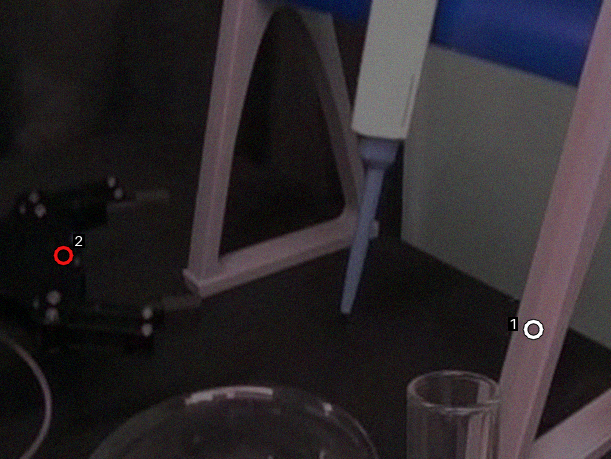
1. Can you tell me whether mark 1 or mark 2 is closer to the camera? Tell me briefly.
Comparing mark 1 and mark 2, the smaller distance from the camera belongs to mark 1.
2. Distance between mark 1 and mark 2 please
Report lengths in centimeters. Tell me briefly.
The distance of mark 1 from mark 2 is about 23.0cm.
